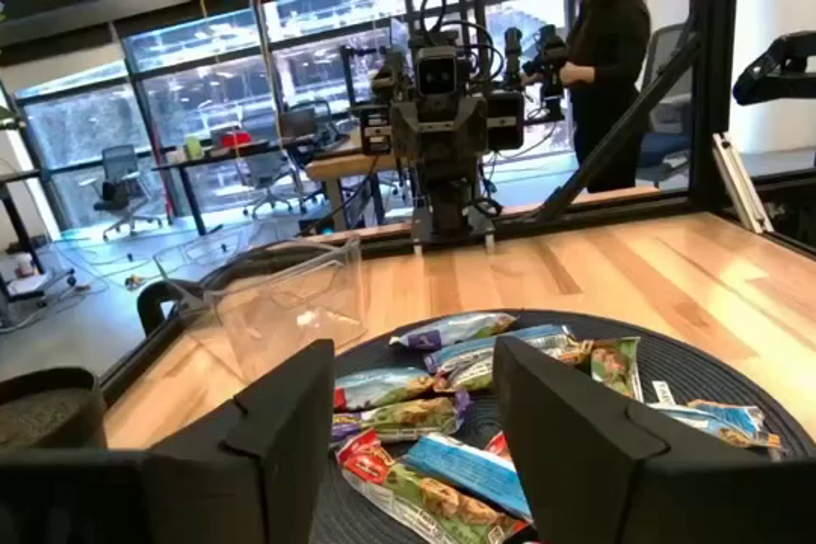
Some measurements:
Measure the sideways offset of the bars located at 445,440 from the jaws.
3.7 centimeters to the right
Looking down the gripper's axis, how far ahead of the tips is the bars located at 445,440?
16.7 centimeters
For the hand to aim right at the bars located at 445,440, up or down according to its camera?
down
